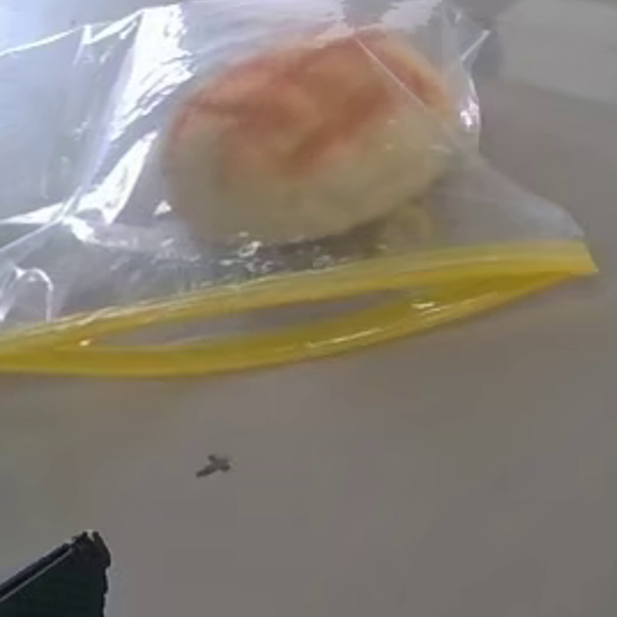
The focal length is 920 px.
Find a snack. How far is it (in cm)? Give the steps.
Pixel: (307, 136)
Edge pixels: (166, 179), (450, 101)
Apparent size = √((450 − 166)² + (179 − 101)²) = 295 px
Physical size ≈ 8.5 cm
Depth = focal length × physical size / apparent size = 920 × 8.5 / 295 = 26.5 cm
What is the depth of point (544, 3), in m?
0.330
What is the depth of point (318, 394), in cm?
21.1
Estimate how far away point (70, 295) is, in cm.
25.3
